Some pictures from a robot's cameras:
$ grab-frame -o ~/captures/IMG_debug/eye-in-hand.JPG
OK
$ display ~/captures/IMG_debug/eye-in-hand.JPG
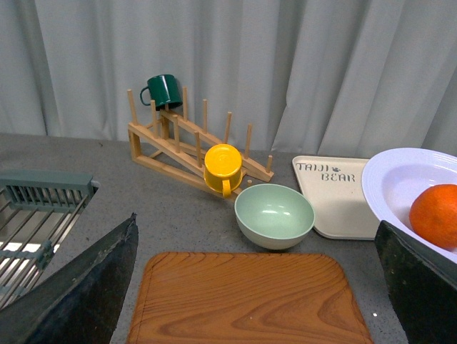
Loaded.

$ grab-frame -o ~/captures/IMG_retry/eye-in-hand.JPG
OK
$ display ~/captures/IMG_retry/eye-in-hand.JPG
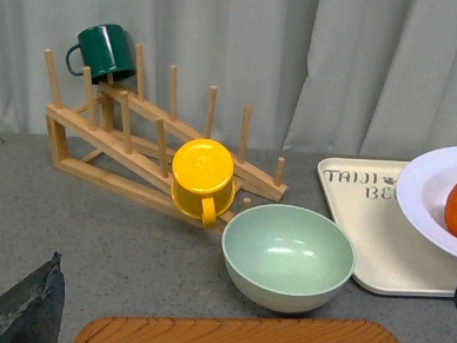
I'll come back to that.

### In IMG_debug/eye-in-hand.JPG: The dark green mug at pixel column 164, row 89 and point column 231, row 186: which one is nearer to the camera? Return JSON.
{"estimate": "point column 231, row 186"}

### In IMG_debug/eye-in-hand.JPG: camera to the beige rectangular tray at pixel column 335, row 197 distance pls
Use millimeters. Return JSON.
{"estimate_mm": 617}

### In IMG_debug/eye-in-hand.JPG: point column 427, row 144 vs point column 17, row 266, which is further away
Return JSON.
{"estimate": "point column 427, row 144"}

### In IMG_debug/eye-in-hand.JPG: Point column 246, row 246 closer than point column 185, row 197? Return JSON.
{"estimate": true}

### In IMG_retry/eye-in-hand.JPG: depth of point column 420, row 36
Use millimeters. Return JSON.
{"estimate_mm": 665}

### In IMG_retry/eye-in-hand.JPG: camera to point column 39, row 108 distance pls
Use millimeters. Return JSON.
{"estimate_mm": 744}

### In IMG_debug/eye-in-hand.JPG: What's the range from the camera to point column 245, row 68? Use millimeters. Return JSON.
{"estimate_mm": 645}

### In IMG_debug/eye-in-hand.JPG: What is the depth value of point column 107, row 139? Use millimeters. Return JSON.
{"estimate_mm": 773}

